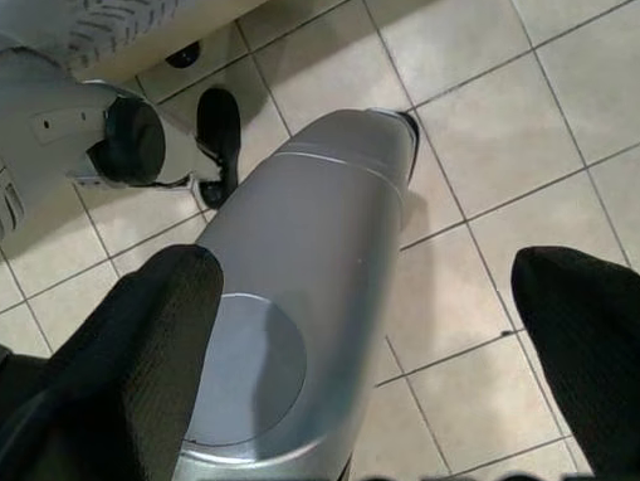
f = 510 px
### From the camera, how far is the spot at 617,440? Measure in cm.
roughly 7.1 cm

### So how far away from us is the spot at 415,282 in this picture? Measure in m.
roughly 0.725 m

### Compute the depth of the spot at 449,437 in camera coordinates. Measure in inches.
roughly 30.4 in

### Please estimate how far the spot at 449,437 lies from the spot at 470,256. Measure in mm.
roughly 283 mm

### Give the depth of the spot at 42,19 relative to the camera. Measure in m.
roughly 0.372 m

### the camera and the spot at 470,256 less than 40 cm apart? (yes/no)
no

